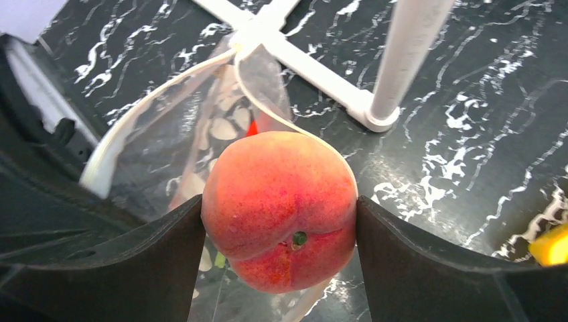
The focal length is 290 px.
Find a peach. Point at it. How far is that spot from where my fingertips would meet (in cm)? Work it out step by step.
Where the fingertips would meet: pixel (280, 201), depth ≈ 14.9 cm
Peach: pixel (280, 190), depth ≈ 11.5 cm
Ahead = object depth − fingertip depth = 11.5 − 14.9 = -3.4 cm
Right of the fingertips ≈ 0.1 cm
Down from the fingertips ≈ -0.8 cm
Total distance = √(ahead² + right² + down²) = √((-3.4)² + 0.1² + (-0.8)²) = 3.5 cm
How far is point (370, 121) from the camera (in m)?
0.302
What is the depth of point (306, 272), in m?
0.128
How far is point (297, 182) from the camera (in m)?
0.118
